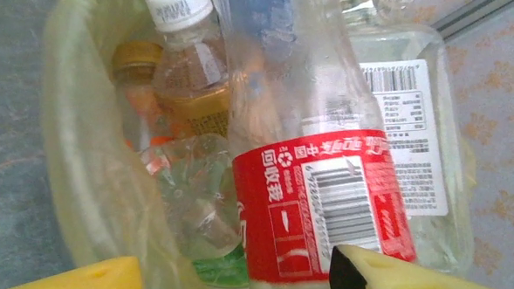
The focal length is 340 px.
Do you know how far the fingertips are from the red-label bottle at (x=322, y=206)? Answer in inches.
1.7
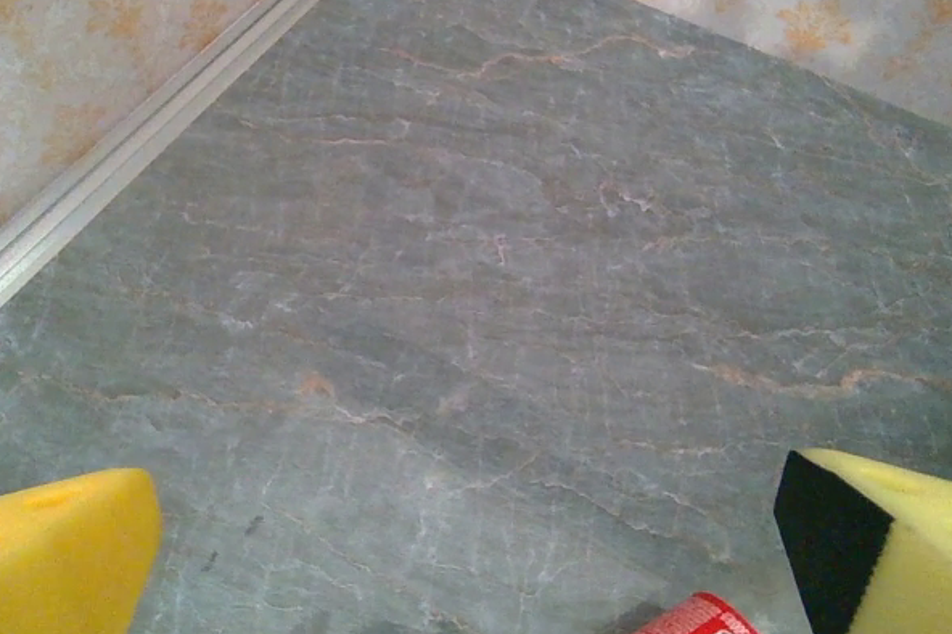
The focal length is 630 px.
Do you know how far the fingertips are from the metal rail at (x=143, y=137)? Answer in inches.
16.1
